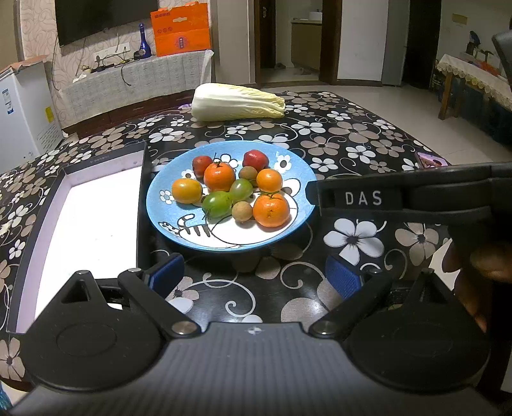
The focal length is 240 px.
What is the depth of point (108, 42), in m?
1.430
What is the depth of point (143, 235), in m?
0.221
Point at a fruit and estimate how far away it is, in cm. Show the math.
Pixel: (234, 192)
Edges: (229, 192), (253, 187)
Apparent size = √((253 − 229)² + (192 − 187)²) = 25 px
Real size ≈ 3.0 cm
Depth = focal length × real size / apparent size = 240 × 3.0 / 25 = 28.8 cm
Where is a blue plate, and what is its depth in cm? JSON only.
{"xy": [298, 166], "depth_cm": 31.4}
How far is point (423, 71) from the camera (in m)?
2.790
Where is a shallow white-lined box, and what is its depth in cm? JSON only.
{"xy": [80, 224], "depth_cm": 27.3}
